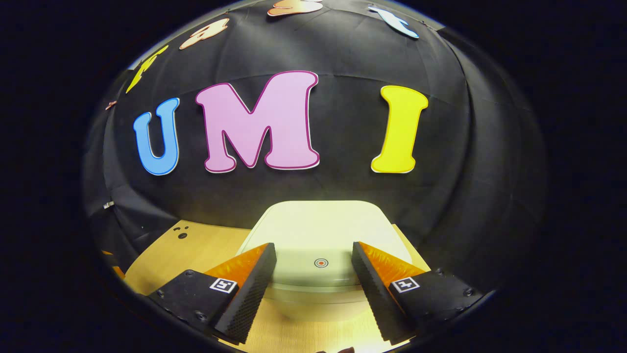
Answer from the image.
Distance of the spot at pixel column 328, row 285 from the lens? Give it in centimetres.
Roughly 11.9 centimeters.
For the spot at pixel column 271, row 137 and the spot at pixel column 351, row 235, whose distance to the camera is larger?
The spot at pixel column 271, row 137.
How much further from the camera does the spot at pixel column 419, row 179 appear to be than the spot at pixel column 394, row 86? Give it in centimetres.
Roughly 14.4 centimeters.
